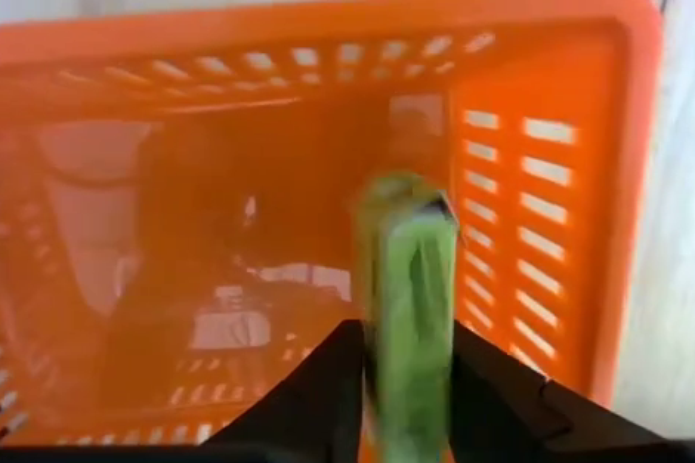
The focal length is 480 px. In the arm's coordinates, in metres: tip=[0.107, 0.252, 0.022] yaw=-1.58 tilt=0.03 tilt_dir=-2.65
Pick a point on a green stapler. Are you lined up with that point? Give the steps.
Green stapler: pixel (407, 320)
Spot straight below the gripper: (408, 345)
Gap right in the picture ≈ -0.003 m
Gap up in the picture ≈ 0.020 m
Picture right, in the arm's axes = (cos(yaw), sin(yaw)) = (cos(-1.58), sin(-1.58)) = (-0.009, -1.000)
Picture up, in the arm's axes = (-sin(yaw), cos(yaw)) = (1.000, -0.009)
Move = gap right × picture right + gap up × picture up = -0.003 × (-0.009, -1.000) + 0.020 × (1.000, -0.009) = (0.020, 0.003) m
New position = tip + move = (0.107, 0.252) + (0.020, 0.003) = (0.127, 0.255) m
Length of the move = √(0.020² + 0.003²) = 0.02022 m
Lined up (within 0.02 m)? 0.02022 ≥ 0.02, so no
